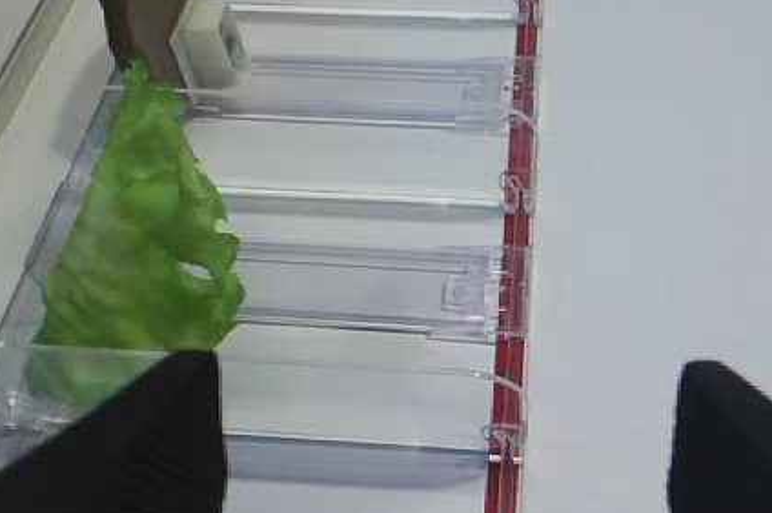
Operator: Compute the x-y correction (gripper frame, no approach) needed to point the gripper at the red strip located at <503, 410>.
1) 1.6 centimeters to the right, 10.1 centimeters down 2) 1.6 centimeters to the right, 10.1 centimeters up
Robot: 1)
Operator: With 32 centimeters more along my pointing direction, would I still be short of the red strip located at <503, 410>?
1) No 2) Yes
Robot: 1)
